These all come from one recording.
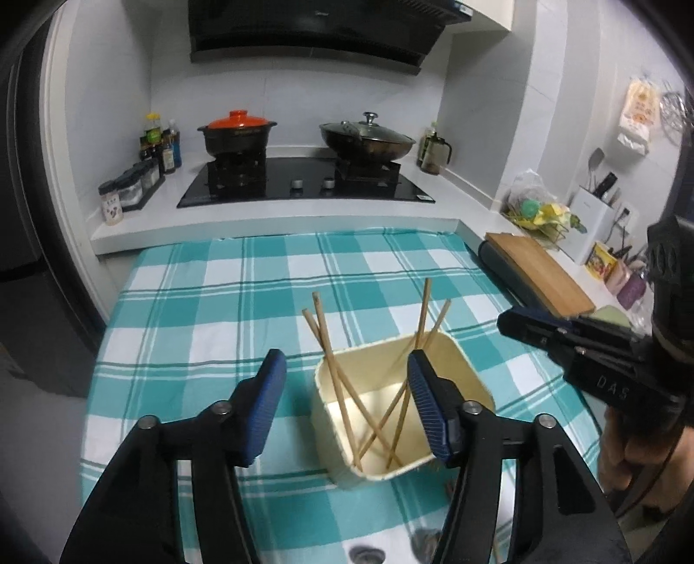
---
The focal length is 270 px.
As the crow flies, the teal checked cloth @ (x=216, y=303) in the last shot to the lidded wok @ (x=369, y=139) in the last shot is 590 mm.
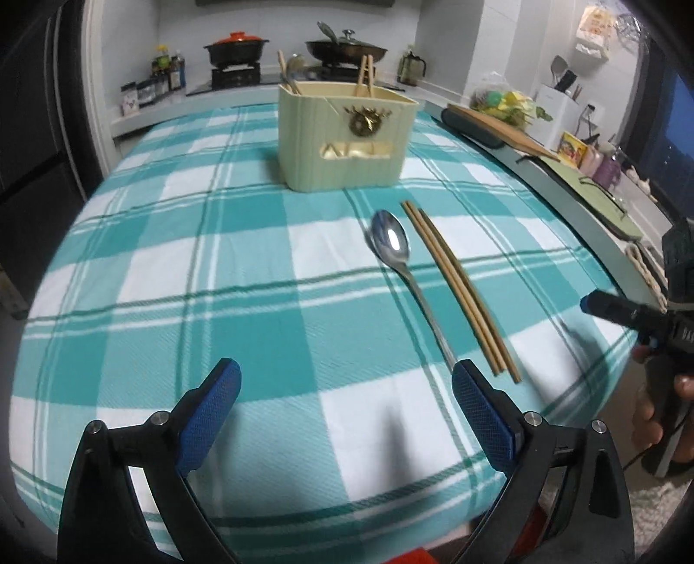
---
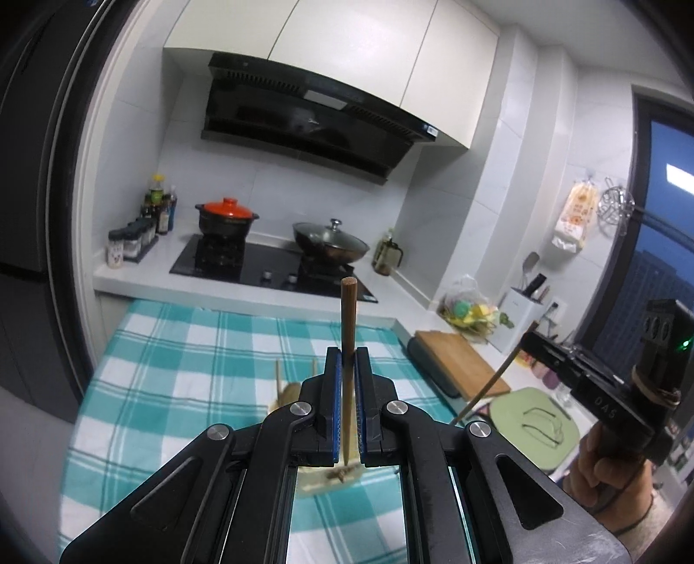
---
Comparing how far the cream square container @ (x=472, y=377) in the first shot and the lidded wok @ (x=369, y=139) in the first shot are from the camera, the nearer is the cream square container.
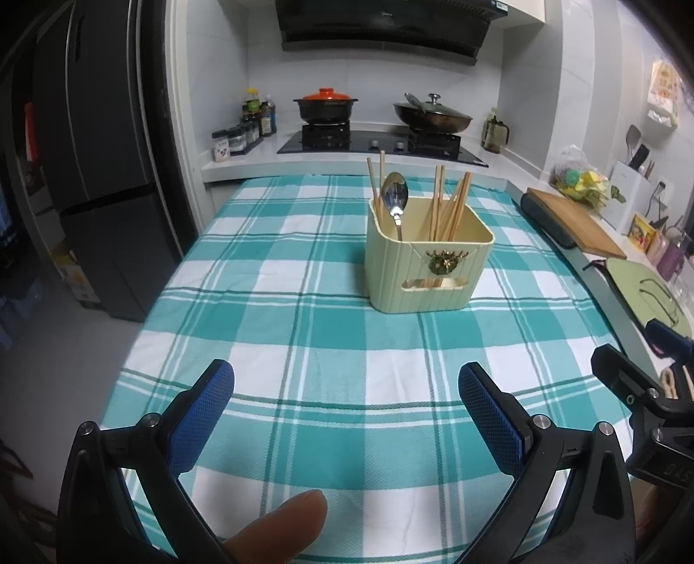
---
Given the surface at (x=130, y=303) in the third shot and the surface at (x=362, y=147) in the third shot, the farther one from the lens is the surface at (x=362, y=147) in the third shot.
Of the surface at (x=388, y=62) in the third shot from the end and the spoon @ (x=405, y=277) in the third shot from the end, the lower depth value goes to the spoon @ (x=405, y=277) in the third shot from the end.
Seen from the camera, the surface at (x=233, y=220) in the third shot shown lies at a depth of 852 mm.
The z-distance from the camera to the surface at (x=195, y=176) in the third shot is 1011 mm.
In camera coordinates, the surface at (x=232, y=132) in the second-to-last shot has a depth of 899 mm.
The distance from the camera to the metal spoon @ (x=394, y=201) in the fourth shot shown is 371 mm.
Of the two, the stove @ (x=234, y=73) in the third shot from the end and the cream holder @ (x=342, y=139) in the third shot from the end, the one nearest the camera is the cream holder.
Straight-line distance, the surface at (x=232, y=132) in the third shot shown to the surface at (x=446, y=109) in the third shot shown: 878 mm.
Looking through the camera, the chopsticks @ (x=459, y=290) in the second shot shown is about 234 mm away.
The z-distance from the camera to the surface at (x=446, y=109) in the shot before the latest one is 853 mm.
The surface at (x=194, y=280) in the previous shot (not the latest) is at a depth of 727 mm.
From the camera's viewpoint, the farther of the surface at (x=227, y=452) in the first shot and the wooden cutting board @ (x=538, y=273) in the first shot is the wooden cutting board @ (x=538, y=273) in the first shot.
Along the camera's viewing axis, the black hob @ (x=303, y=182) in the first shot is 754 mm out.
